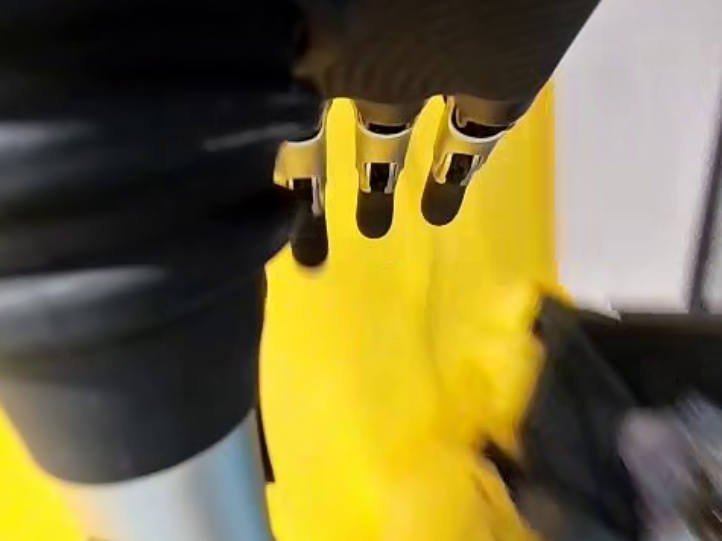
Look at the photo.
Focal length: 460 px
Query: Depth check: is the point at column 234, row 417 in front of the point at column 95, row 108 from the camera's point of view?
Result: no
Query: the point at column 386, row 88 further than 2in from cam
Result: yes
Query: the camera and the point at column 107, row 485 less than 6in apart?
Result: yes
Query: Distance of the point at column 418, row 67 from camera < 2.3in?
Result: no
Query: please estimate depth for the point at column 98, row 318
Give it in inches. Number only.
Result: 1.9
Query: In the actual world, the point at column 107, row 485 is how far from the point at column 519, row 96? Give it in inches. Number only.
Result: 3.7
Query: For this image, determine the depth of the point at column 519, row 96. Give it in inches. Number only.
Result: 3.6
